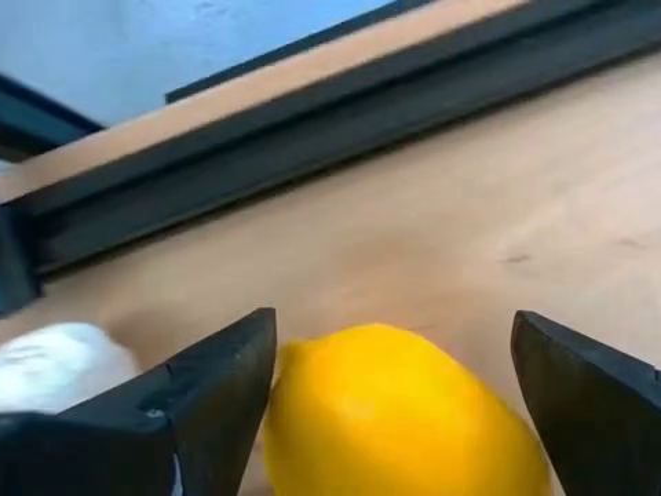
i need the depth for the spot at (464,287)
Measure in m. 0.127m.
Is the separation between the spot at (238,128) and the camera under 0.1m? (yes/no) No.
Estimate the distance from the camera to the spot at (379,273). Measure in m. 0.130m.
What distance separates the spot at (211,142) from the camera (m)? 0.122m.
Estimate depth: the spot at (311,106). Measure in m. 0.118m.
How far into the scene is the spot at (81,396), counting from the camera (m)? 0.104m.
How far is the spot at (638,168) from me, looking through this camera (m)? 0.122m.
